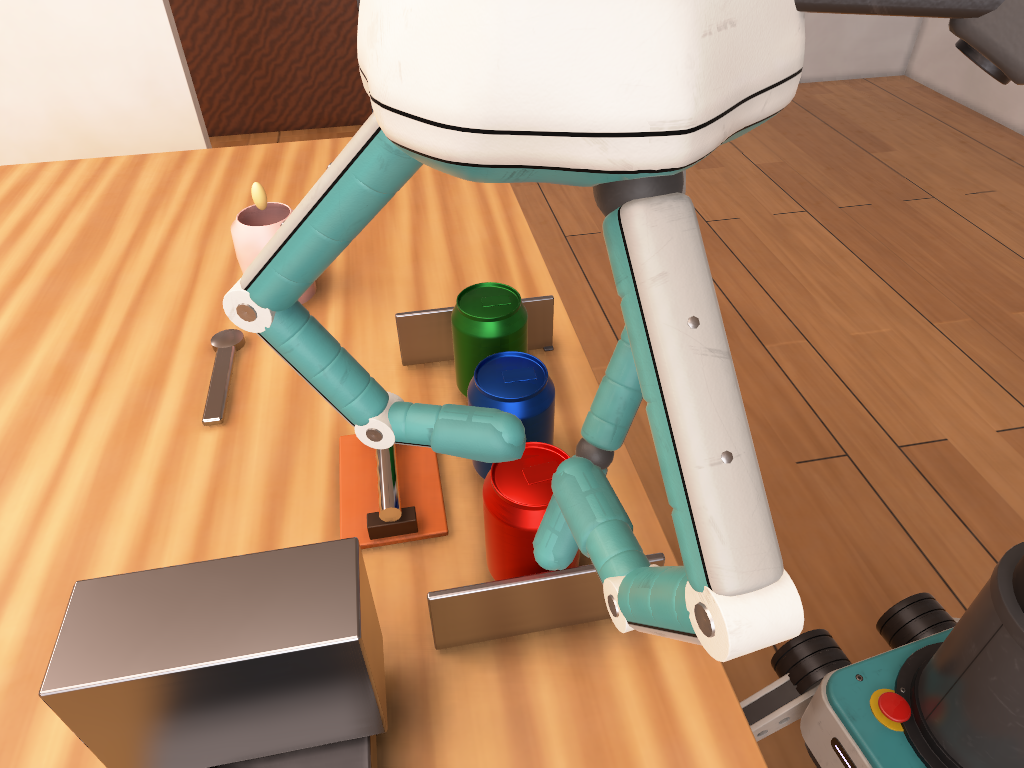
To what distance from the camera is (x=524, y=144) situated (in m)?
0.109

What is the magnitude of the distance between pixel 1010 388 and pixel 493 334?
5.890 feet

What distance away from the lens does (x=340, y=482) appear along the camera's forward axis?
0.562m

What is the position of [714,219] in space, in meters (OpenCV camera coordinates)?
(0.729, -0.592, 2.530)

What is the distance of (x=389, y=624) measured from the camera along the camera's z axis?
0.473 metres

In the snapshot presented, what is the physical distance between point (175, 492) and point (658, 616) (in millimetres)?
521

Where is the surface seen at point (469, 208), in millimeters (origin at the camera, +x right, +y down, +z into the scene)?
(-57, -234, 937)

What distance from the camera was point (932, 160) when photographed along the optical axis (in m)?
2.899

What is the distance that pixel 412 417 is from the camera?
209mm

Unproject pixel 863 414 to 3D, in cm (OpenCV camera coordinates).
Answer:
(87.2, 7.6, 174.4)

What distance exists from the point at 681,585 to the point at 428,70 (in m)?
0.098

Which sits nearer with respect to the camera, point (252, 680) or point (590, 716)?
point (252, 680)

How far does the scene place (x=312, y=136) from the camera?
317.5cm

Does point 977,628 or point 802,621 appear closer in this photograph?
point 802,621

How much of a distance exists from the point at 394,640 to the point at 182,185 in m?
0.804

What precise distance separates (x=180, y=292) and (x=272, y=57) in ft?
8.762

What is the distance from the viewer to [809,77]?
3.647m

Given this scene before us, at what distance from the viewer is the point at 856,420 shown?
5.670 feet

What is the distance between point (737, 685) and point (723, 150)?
2.395 metres

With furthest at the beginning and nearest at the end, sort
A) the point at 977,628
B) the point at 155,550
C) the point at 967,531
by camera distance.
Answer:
1. the point at 967,531
2. the point at 977,628
3. the point at 155,550

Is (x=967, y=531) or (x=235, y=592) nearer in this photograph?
(x=235, y=592)

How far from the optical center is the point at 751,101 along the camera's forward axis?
0.119m

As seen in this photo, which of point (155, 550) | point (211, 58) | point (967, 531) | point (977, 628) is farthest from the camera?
point (211, 58)
